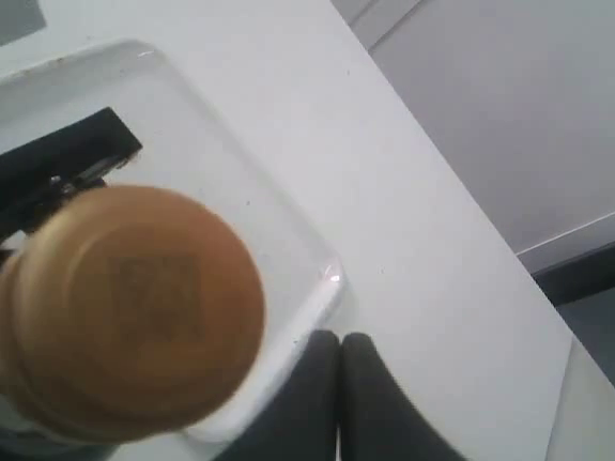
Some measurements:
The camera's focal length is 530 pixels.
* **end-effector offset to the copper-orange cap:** left: 0.028 meters, then up: 0.021 meters, then back: 0.018 meters
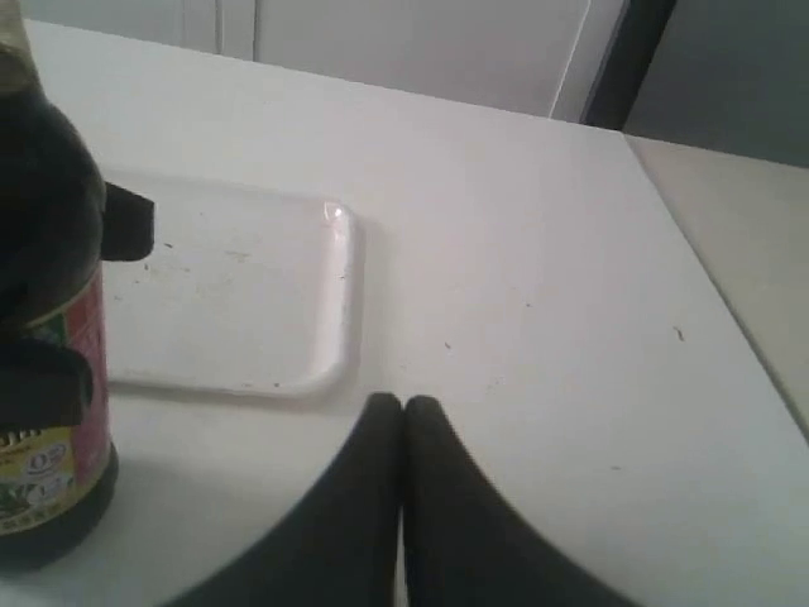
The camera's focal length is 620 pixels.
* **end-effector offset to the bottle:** left: 0.107 meters, then down: 0.049 meters, then forward: 0.066 meters
